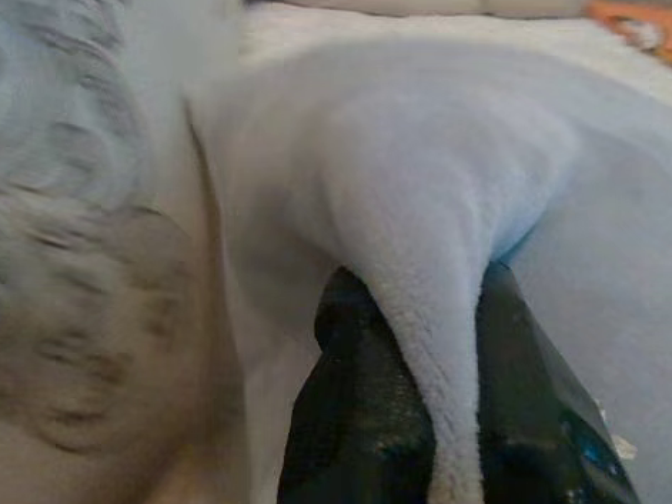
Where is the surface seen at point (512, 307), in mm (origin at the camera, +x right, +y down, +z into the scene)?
(21, 7, 68)

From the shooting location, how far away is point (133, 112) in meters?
0.206

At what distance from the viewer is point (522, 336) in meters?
0.065

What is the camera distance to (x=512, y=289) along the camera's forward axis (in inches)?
2.76

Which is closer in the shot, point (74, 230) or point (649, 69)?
point (74, 230)

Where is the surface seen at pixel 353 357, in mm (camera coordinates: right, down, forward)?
(2, 12, 65)

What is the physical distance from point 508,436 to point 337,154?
1.86 inches

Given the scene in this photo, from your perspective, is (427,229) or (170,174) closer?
(427,229)

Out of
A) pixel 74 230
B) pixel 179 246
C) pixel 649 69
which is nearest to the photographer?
pixel 74 230

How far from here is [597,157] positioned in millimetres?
122

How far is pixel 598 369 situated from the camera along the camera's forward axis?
0.289 ft

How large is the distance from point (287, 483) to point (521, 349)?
0.094 ft

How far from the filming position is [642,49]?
3.196 feet

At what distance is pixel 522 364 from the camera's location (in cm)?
6.3

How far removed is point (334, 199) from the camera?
3.18 inches

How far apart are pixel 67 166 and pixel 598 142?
0.141 meters

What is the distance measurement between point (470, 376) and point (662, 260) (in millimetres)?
66

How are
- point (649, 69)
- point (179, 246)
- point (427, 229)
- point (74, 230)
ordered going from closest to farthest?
point (427, 229), point (74, 230), point (179, 246), point (649, 69)

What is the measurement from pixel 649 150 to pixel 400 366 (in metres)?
0.099

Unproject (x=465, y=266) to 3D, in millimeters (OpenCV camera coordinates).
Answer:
(15, 2, 68)

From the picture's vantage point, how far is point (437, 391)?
0.202 ft

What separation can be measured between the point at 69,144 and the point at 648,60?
1025mm

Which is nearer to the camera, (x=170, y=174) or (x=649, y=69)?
(x=170, y=174)
